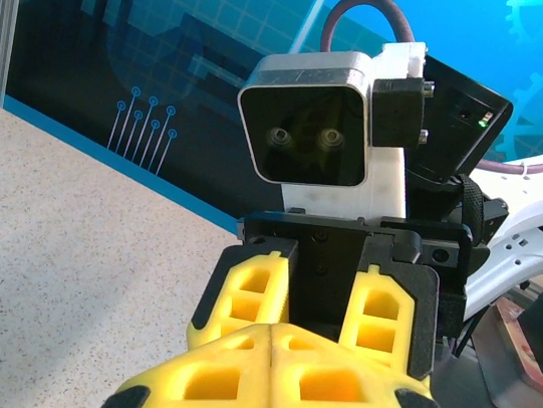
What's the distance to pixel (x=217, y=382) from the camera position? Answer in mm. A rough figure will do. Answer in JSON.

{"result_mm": 71}

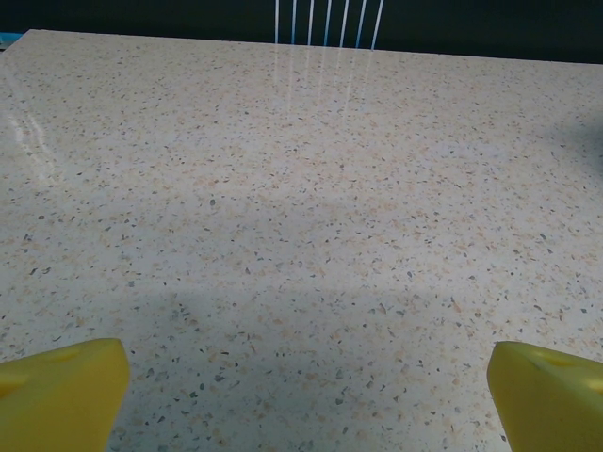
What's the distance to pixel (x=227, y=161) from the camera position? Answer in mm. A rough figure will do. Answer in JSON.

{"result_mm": 261}

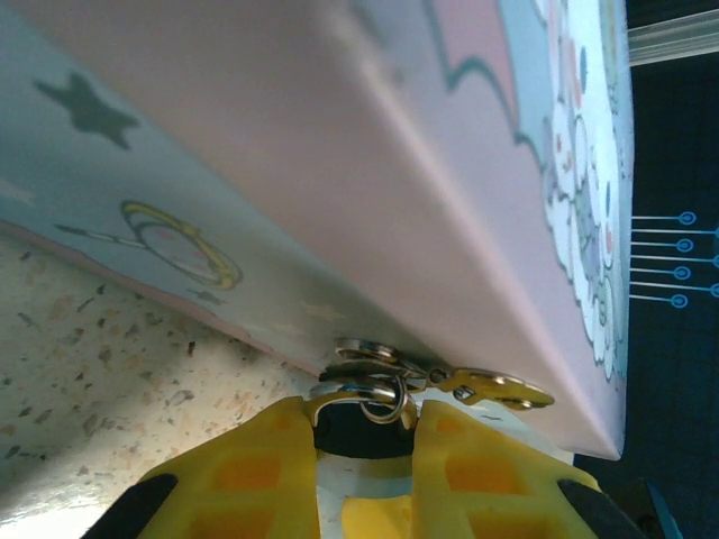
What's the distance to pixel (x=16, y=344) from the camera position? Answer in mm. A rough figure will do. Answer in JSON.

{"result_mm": 79}

